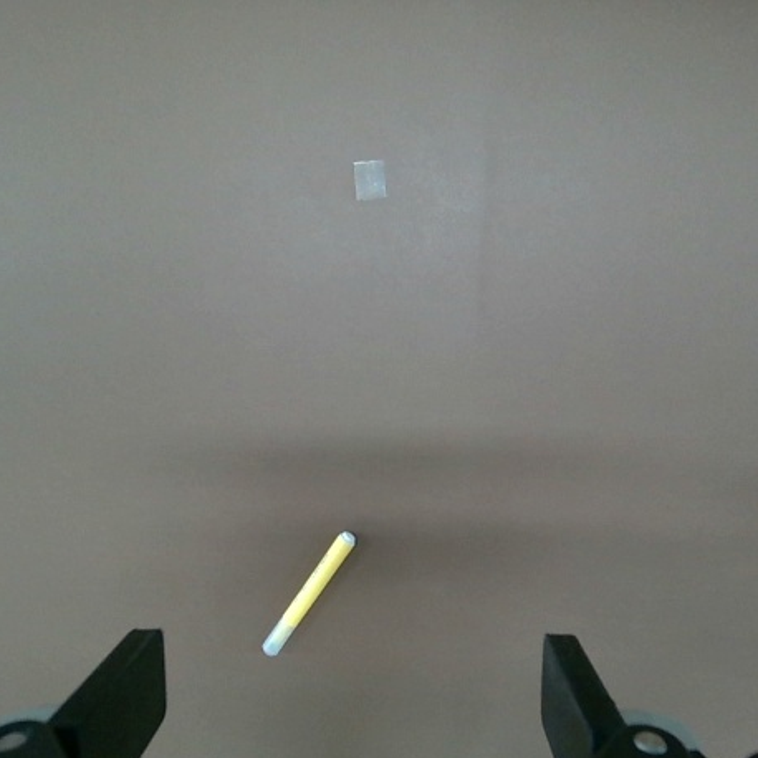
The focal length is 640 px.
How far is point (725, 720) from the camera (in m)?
0.573
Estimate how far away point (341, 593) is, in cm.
56.6
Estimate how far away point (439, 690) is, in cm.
57.8
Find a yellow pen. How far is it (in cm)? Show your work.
Location: (308, 591)
Edges: (266, 654), (351, 533)
Apparent size = √((351 − 266)² + (654 − 533)²) = 148 px
Physical size ≈ 13.5 cm
Depth = focal length × physical size ÷ apparent size = 640 × 13.5 ÷ 148 = 58.4 cm
